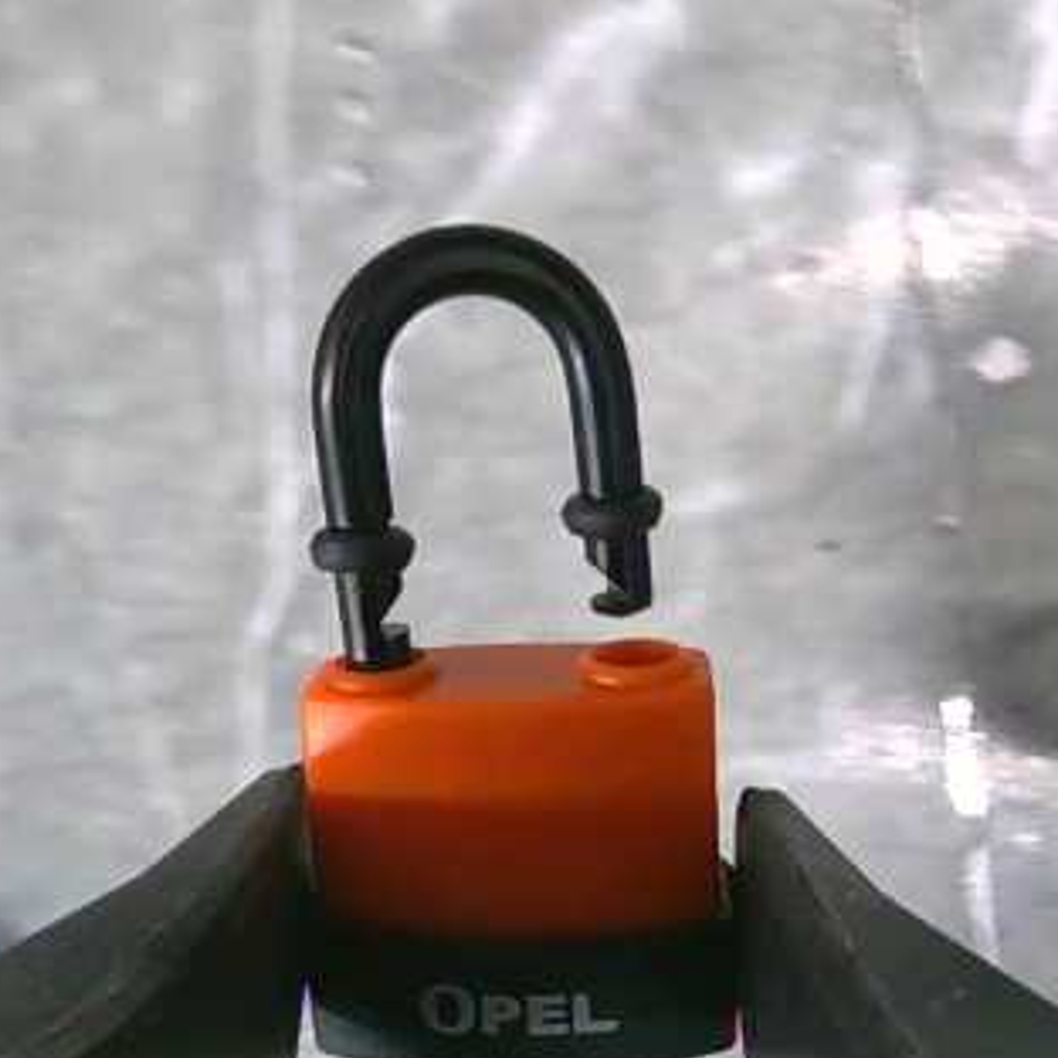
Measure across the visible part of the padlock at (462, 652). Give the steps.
True span: about 3.5 cm
Edge pixels: (341, 656), (683, 645)
Apparent span = sqrt((683 - 341)^2 + (656 - 645)^2) = 342 px
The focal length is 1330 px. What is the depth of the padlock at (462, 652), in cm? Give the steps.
Distance from the camera = focal length * true span / apparent span = 1330 * 3.5 / 342 = 13.6 cm
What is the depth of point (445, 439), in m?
0.233
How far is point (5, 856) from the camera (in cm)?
40.1
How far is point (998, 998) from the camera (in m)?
0.088
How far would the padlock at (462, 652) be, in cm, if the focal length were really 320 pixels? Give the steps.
Distance from the camera = focal length * true span / apparent span = 320 * 3.5 / 342 = 3.3 cm
